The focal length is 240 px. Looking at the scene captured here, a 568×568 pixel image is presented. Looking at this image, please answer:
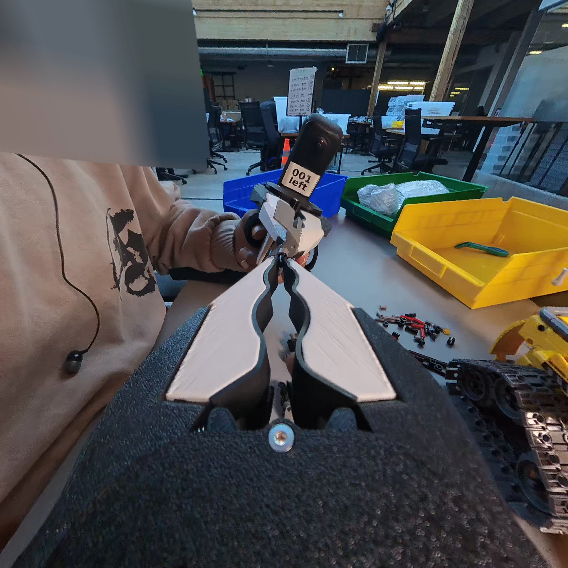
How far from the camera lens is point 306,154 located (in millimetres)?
265

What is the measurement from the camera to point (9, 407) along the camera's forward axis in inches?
6.51

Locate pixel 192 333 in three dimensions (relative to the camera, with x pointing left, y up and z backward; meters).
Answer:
(0.032, -0.017, -0.083)

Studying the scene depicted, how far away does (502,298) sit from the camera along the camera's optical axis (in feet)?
1.199

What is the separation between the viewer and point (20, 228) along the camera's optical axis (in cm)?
18.2

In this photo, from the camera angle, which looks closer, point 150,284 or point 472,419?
point 472,419

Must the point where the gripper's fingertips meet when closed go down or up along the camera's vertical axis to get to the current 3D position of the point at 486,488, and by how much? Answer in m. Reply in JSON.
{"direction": "down", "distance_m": 0.055}

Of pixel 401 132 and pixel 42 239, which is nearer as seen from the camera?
pixel 42 239

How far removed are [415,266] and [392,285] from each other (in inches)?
3.32

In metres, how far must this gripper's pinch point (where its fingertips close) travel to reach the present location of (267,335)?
0.188

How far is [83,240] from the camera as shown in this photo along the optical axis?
233 millimetres

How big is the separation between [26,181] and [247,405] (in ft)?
0.863

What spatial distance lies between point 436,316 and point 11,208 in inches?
18.77

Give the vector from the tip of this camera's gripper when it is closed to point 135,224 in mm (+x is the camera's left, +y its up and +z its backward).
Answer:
(198, 65, -164)

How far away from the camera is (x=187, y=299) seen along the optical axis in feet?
1.240

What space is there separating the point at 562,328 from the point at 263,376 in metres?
0.238

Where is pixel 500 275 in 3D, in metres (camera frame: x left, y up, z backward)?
(-0.290, 0.011, -0.319)

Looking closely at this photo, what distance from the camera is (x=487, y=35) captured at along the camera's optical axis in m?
4.703

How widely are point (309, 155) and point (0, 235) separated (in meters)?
0.271

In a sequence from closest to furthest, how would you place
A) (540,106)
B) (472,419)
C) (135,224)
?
(472,419), (135,224), (540,106)

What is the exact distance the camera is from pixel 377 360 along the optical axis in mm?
74

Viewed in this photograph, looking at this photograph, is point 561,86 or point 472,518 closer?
point 472,518

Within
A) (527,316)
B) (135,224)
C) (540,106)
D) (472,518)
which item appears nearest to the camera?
(472,518)

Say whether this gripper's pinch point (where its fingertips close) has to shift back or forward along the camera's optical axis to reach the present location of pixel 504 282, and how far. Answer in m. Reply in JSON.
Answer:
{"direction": "forward", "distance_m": 0.182}

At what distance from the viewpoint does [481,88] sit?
16.301 feet

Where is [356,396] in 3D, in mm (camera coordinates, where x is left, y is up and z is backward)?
(-19, -30, -64)

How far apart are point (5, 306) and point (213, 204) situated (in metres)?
3.051
